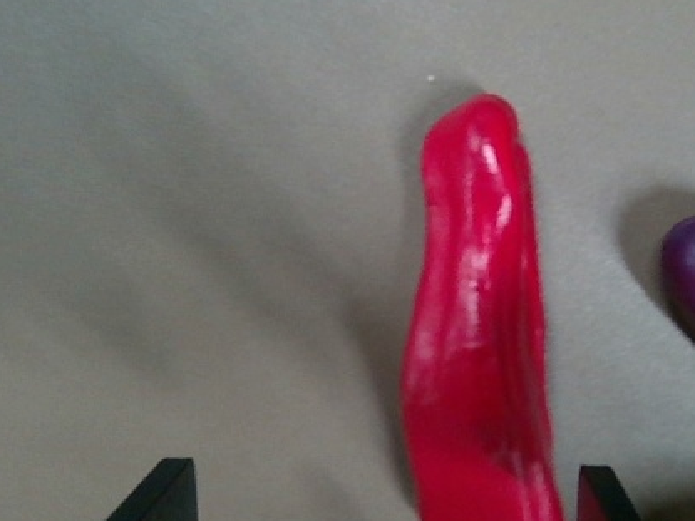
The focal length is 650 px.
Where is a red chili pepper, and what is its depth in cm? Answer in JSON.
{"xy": [474, 379], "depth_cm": 16.0}
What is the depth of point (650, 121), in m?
0.18
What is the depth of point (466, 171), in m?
0.16
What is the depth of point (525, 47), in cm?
17.7
